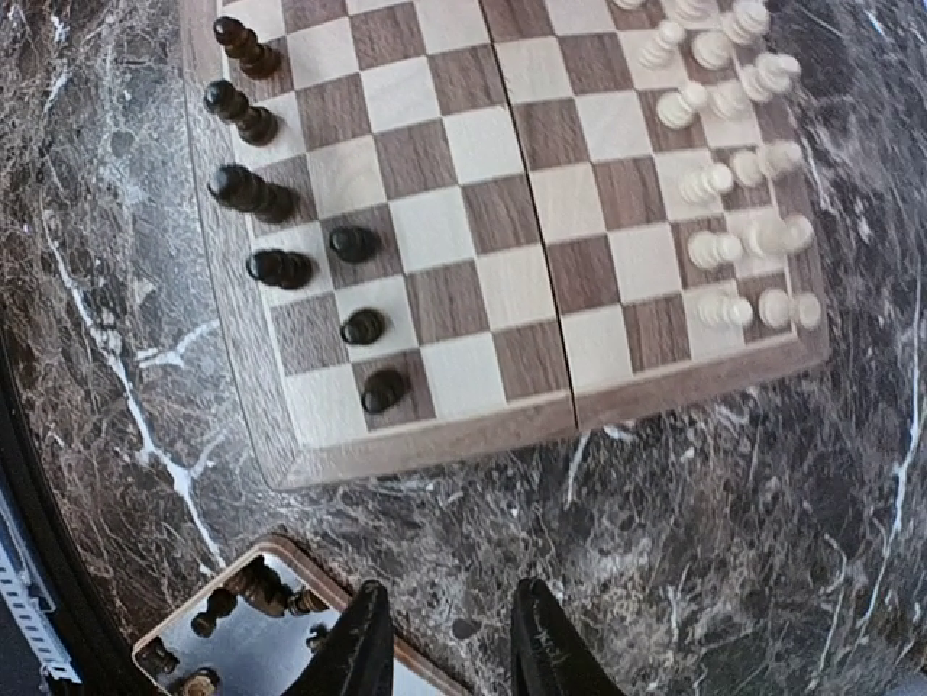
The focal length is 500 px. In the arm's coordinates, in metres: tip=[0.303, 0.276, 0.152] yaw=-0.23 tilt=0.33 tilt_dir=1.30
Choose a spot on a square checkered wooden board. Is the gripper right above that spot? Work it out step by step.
Square checkered wooden board: at (487, 134)
Where the gripper would land: (448, 440)
Error right in the picture ~ 0.017 m
Error up in the picture ~ 0.129 m
Picture right, in the arm's axes = (cos(yaw), sin(yaw)) = (cos(-0.23), sin(-0.23)) = (0.974, -0.228)
Picture up, in the arm's axes = (-sin(yaw), cos(yaw)) = (0.228, 0.974)
Move = error right * picture right + error up * picture up = 0.017 * (0.974, -0.228) + 0.129 * (0.228, 0.974) = (0.046, 0.122) m
New position = tip + move = (0.303, 0.276) + (0.046, 0.122) = (0.349, 0.398) m
Length of the move = sqrt(0.046**2 + 0.122**2) = 0.130 m
Lined up (within 0.02 m)? 0.130 >= 0.02, so no
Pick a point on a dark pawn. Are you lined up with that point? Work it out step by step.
Dark pawn: at (255, 123)
Where the gripper would land: (448, 440)
Error right in the picture ~ -0.078 m
Error up in the picture ~ 0.134 m
Picture right, in the arm's axes = (cos(yaw), sin(yaw)) = (cos(-0.23), sin(-0.23)) = (0.974, -0.228)
Picture up, in the arm's axes = (-sin(yaw), cos(yaw)) = (0.228, 0.974)
Move = error right * picture right + error up * picture up = -0.078 * (0.974, -0.228) + 0.134 * (0.228, 0.974) = (-0.045, 0.148) m
New position = tip + move = (0.303, 0.276) + (-0.045, 0.148) = (0.258, 0.424) m
Length of the move = sqrt((-0.045)**2 + 0.148**2) = 0.155 m
Lined up (within 0.02 m)? 0.155 >= 0.02, so no
